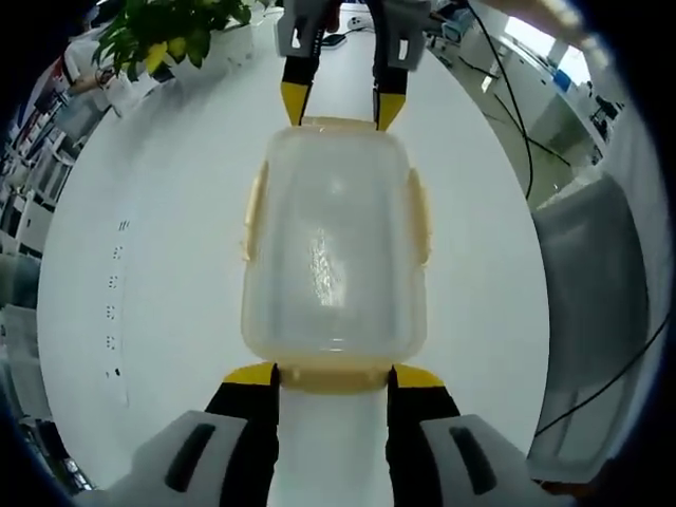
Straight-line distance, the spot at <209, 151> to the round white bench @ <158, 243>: 14.0 centimetres.
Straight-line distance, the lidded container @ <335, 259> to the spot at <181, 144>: 31.3 centimetres.
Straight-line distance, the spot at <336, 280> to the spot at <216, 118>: 32.2 centimetres.
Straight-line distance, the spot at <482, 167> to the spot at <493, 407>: 31.0 centimetres.
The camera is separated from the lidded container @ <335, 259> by 16.9 centimetres.
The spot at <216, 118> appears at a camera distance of 26.6 centimetres.
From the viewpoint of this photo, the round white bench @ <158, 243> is 21.0 centimetres away.
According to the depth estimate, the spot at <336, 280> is 16.4 centimetres from the camera.
